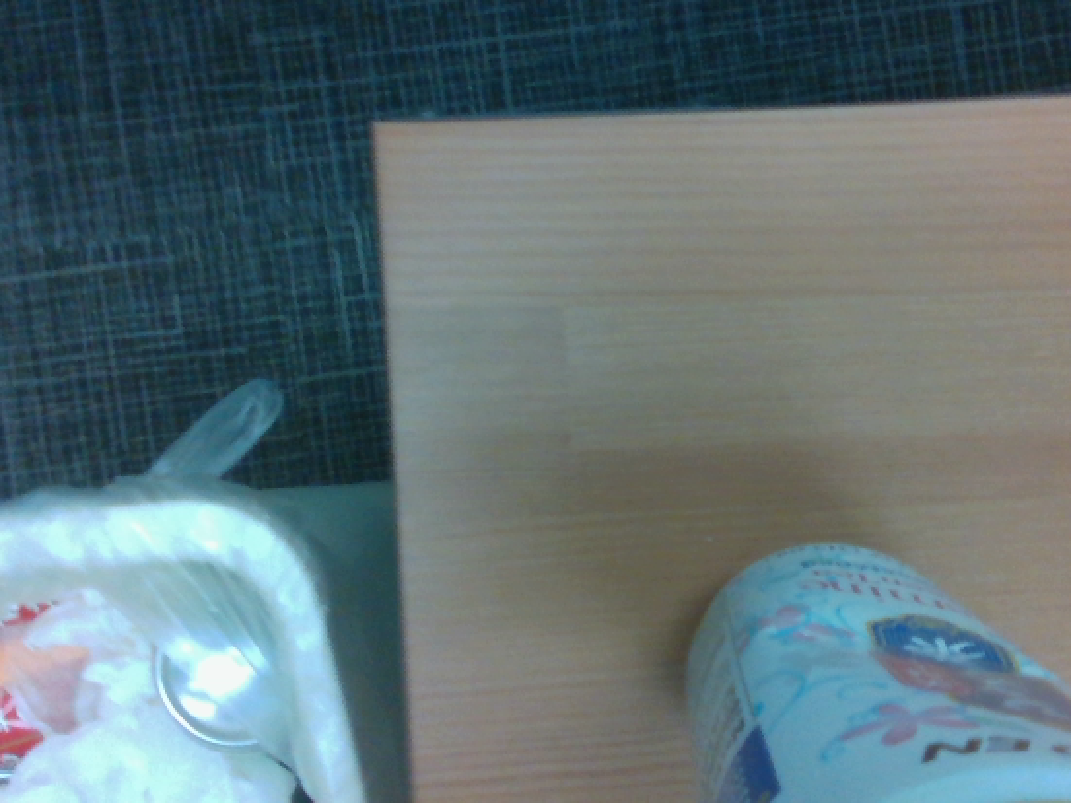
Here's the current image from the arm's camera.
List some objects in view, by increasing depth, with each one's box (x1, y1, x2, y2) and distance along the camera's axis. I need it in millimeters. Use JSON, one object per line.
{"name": "trash bin", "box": [0, 383, 410, 803], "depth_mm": 321}
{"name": "clear plastic bag", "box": [0, 381, 363, 803], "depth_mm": 332}
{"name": "crumpled white tissue", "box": [6, 589, 157, 725], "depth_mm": 407}
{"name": "metal can", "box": [0, 603, 52, 786], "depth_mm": 424}

